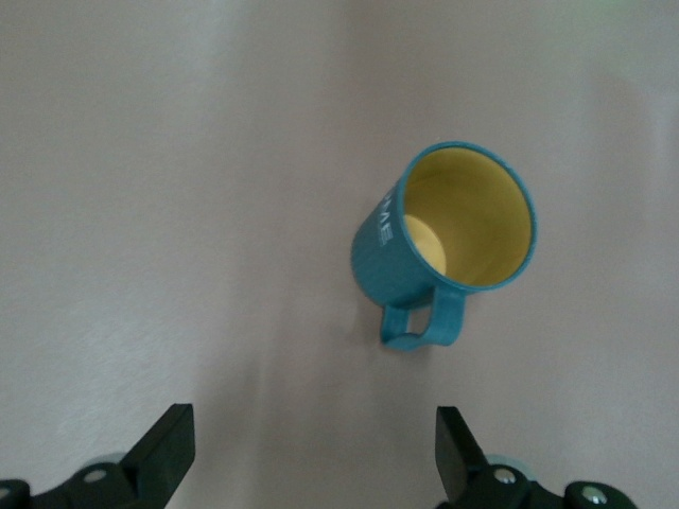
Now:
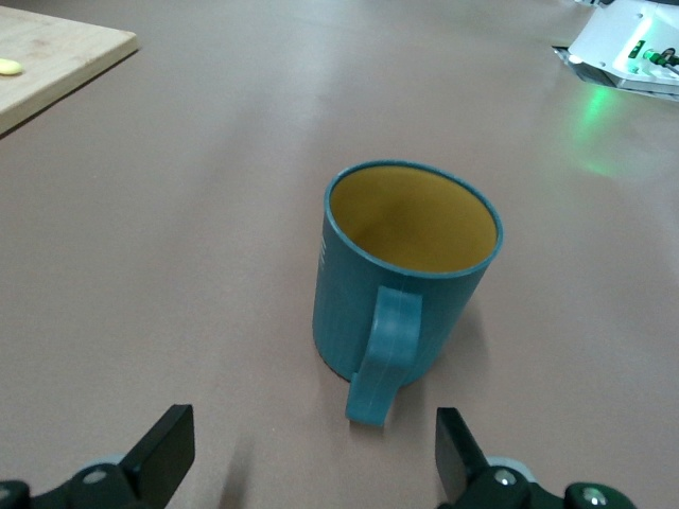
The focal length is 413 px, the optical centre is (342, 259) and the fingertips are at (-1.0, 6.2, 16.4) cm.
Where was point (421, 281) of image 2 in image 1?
[465, 291]
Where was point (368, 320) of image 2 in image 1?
[415, 295]
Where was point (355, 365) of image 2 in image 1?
[391, 305]
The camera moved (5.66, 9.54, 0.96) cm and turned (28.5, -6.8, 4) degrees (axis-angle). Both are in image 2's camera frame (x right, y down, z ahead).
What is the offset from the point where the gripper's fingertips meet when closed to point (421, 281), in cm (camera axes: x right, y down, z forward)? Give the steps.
Same point in image 1: (465, 291)
Lens distortion: small
Corrected for the turn = (465, 291) rotated by (-28.5, 6.8, -4) degrees = (561, 521)
Shift in y = 521 - 281 = 240 px
Pixels from centre = 521 - 259 = 262 px
Depth = (focal length × move down - pixels from centre × move ahead) / shift = (413 × 9.54 - 262 × 0.96) / 240 = (3940.02 - 251.52) / 240 = 3688.5 / 240 = 15.4 cm
Right of the camera = (x - centre x) × depth / focal length = (421 - 342) × 15.4 / 413 = 2.9 cm
Down from the camera = (y - centre y) × depth / focal length = (281 - 259) × 15.4 / 413 = 0.8 cm
Offset = (right, down, depth) - fingertips = (2.9, 0.8, 15.4) - (-1.0, 6.2, 16.4) = (3.9, -5.4, -1.0) cm
Between the fingers? no
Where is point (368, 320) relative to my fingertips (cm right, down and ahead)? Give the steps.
Same point in image 1: (415, 295)
Lens distortion: small
Corrected for the turn = (415, 295) rotated by (-28.5, 6.8, -4) degrees = (499, 529)
Shift in y = 529 - 320 = 209 px
Pixels from centre = 529 - 259 = 270 px
Depth = (focal length × move down - pixels from centre × move ahead) / shift = (413 × 9.54 - 270 × 0.96) / 209 = (3940.02 - 259.2) / 209 = 3680.82 / 209 = 17.6 cm
Right of the camera = (x - centre x) × depth / focal length = (368 - 342) × 17.6 / 413 = 1.1 cm
Down from the camera = (y - centre y) × depth / focal length = (320 - 259) × 17.6 / 413 = 2.6 cm
Offset = (right, down, depth) - fingertips = (1.1, 2.6, 17.6) - (-1.0, 6.2, 16.4) = (2.1, -3.6, 1.2) cm
Between the fingers? no
